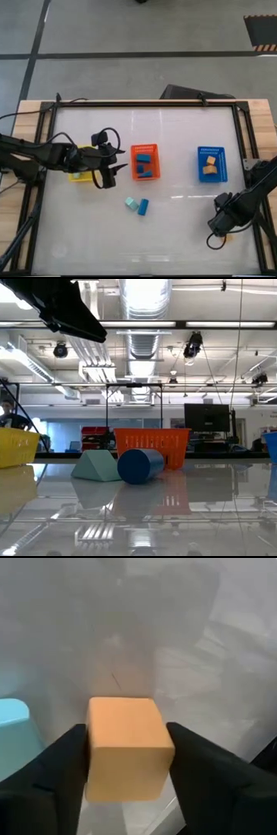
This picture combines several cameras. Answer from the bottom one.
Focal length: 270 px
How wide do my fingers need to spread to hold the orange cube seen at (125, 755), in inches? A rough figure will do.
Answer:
I'd say 1in.
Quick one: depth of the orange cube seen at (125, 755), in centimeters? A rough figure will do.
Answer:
It's roughly 9cm from the lens.
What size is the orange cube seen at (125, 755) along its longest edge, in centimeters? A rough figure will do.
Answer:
It comes to about 4cm.
